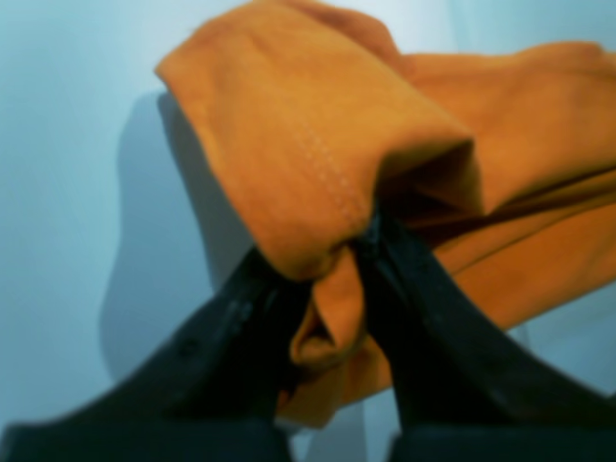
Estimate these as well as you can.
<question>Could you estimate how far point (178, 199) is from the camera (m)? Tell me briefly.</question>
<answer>Relative to the camera, point (178, 199) sits at a depth of 0.120 m.</answer>
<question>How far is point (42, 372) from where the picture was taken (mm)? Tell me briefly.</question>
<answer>The camera is separated from point (42, 372) by 108 mm.</answer>
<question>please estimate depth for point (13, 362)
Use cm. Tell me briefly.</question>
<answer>The distance between the lens and point (13, 362) is 10.6 cm.</answer>
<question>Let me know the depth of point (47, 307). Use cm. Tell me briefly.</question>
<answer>The camera is separated from point (47, 307) by 10.9 cm.</answer>
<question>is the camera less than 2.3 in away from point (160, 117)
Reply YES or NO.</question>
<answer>NO</answer>
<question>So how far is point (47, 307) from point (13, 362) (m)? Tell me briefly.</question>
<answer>The 3D distance between point (47, 307) and point (13, 362) comes to 0.017 m.</answer>
